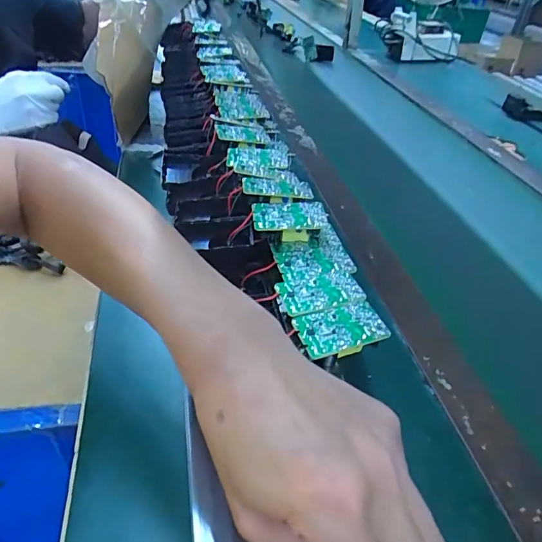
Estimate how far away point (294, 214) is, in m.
0.389
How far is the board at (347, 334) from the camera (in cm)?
32.1
